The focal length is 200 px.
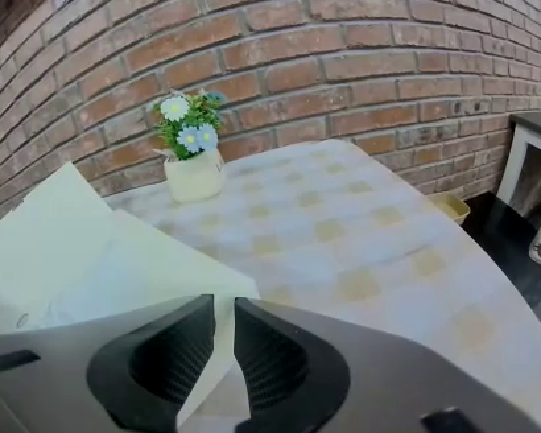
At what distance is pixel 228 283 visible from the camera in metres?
0.13

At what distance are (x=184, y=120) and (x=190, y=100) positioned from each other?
32 mm

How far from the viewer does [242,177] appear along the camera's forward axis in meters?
0.36

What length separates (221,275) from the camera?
0.13 meters

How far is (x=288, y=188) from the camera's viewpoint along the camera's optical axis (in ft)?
1.02

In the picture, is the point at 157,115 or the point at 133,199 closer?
the point at 157,115

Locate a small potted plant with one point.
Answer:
(189, 156)

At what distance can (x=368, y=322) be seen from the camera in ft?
0.48

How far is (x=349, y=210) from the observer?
0.25 metres

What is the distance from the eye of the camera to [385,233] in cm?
20.9

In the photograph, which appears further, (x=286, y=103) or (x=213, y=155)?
(x=286, y=103)

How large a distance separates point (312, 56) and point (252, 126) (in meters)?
0.18

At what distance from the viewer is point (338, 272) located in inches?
7.34

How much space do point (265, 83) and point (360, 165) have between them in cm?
23.0

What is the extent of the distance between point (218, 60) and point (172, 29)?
0.11m

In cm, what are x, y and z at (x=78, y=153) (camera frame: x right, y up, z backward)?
(-46.5, 14.9, -33.6)

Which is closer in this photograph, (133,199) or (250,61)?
(250,61)

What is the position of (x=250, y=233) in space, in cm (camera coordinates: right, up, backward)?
(-2.5, -2.1, -24.8)
